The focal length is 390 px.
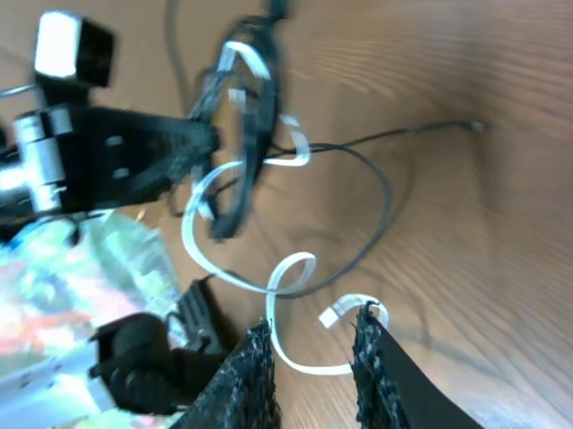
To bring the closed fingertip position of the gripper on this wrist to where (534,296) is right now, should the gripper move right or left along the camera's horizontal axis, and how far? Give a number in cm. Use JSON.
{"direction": "right", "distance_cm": 17.9}

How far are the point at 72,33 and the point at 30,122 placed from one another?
6.4 cm

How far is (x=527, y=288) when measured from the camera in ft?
0.924

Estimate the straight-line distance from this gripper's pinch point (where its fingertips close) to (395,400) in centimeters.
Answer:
3.7

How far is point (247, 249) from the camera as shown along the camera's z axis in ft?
1.963

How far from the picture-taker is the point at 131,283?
1.010 meters

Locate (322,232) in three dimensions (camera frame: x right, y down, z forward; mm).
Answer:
(46, 23, 482)

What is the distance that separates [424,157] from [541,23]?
166 millimetres

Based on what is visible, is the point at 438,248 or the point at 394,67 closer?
the point at 438,248

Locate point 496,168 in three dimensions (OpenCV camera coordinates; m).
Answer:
(0.187, -0.041, 0.339)

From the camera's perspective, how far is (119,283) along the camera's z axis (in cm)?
99.6

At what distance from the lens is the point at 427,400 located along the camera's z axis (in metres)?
0.060

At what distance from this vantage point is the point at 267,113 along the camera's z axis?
191 mm

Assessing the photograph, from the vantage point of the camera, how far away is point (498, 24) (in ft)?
1.323

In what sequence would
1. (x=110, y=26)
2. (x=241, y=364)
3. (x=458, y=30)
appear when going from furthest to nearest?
(x=110, y=26) > (x=458, y=30) > (x=241, y=364)

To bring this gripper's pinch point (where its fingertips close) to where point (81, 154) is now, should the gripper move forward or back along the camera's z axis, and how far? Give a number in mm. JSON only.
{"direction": "forward", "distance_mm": 147}

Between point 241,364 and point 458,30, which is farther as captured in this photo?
point 458,30

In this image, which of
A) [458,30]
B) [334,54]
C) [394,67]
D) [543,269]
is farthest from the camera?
[334,54]

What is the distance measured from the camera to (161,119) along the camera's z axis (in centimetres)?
25.0

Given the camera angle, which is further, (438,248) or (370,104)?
(370,104)

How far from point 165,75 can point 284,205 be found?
46.3 centimetres

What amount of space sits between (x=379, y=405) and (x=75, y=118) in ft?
0.791

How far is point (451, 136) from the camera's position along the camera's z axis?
39.0 centimetres

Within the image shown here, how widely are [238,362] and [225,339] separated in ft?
1.578

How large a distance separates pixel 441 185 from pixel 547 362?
0.588ft

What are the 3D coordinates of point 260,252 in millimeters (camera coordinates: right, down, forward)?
(-37, 55, 567)

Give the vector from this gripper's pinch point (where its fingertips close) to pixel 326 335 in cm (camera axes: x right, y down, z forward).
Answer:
(4.0, 9.5, 31.7)
